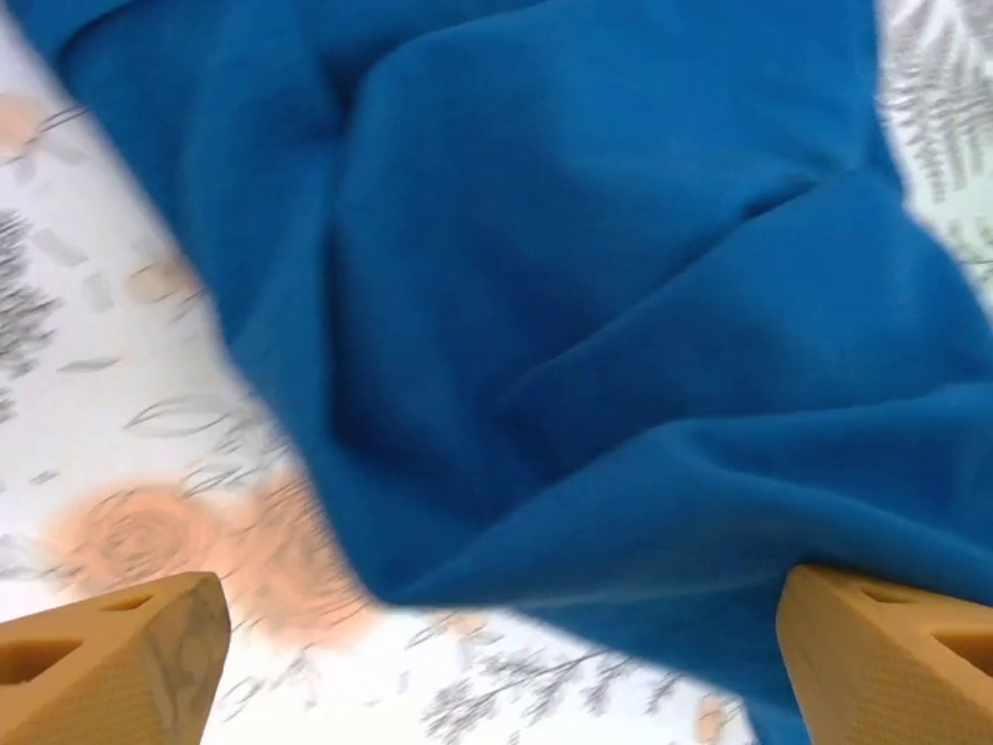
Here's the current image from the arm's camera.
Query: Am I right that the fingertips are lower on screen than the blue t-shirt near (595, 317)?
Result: yes
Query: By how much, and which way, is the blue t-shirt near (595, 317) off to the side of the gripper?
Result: right: 0.019 meters
